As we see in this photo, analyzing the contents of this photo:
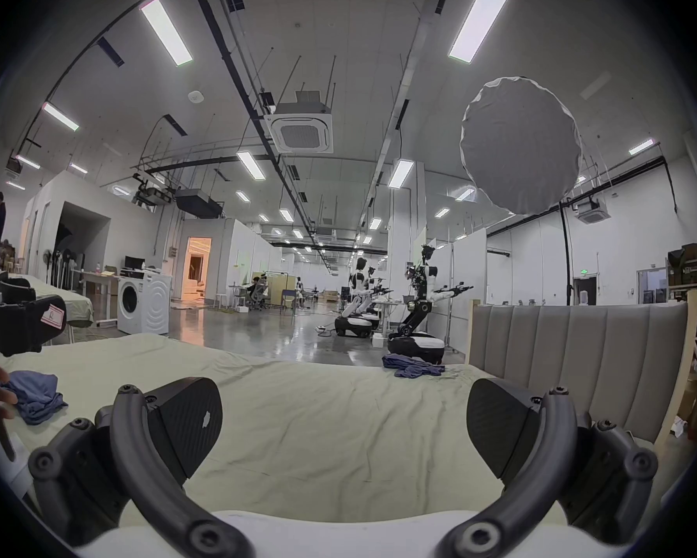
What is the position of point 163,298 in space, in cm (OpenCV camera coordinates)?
(-253.2, 26.8, 233.1)

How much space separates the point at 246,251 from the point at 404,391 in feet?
26.395

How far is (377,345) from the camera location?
3594mm

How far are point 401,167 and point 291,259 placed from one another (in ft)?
17.983

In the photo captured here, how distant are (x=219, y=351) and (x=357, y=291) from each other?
11.524ft

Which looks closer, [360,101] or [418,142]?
[360,101]

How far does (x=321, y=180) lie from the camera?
25.603 feet

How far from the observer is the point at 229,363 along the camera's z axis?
867 mm

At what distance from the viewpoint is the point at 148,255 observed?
5.667 metres

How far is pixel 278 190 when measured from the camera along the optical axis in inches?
308.85

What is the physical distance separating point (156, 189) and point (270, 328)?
247.27 inches

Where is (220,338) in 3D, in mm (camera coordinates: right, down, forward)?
(-2011, 937, 3036)

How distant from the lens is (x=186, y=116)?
3968mm

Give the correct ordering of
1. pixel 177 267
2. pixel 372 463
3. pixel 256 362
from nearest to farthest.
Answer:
pixel 372 463 → pixel 256 362 → pixel 177 267

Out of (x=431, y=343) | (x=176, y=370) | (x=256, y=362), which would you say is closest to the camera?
(x=176, y=370)

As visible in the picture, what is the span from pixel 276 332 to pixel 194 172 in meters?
7.174

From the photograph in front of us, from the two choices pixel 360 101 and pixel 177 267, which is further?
pixel 177 267

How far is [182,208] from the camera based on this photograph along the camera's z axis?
6023 mm

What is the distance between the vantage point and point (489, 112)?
912 mm

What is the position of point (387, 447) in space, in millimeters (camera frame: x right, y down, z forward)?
(93, 393, 416)

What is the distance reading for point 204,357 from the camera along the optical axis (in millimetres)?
865

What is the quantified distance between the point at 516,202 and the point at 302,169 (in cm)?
769.1

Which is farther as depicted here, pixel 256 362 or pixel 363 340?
pixel 363 340
